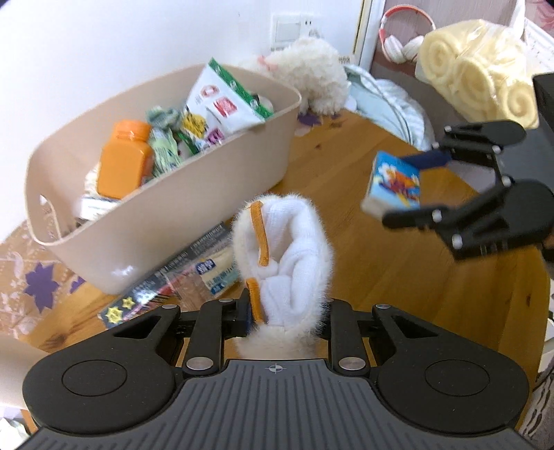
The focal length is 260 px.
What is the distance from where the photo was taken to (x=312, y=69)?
381mm

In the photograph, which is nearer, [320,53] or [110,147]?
[110,147]

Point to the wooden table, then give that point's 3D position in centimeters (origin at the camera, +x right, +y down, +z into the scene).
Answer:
(364, 263), at (10.0, 3.8, 28.8)

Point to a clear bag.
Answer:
(478, 80)

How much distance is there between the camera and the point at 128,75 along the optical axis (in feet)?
0.95

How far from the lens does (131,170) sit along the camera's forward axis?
22.9 cm

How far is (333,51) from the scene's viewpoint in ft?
1.21

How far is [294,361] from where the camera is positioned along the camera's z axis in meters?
0.06

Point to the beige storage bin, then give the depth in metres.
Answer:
(194, 215), 0.239 metres

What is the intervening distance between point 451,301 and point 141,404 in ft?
1.11

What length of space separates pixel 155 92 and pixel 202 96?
137mm

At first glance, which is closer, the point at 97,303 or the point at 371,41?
the point at 97,303

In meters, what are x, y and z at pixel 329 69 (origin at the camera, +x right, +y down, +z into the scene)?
(0.089, -0.280, 0.379)

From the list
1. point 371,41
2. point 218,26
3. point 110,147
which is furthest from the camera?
point 371,41

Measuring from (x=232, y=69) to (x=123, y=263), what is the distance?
0.31m

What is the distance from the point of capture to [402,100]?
57.5 cm

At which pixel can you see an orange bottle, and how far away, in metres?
(123, 163), 0.227 metres

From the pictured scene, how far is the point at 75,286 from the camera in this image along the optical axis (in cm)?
22.7

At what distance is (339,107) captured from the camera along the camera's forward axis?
44.6 cm

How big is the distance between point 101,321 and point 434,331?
28.2 cm

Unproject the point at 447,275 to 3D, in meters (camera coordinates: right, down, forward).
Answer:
(0.225, 0.059, 0.285)
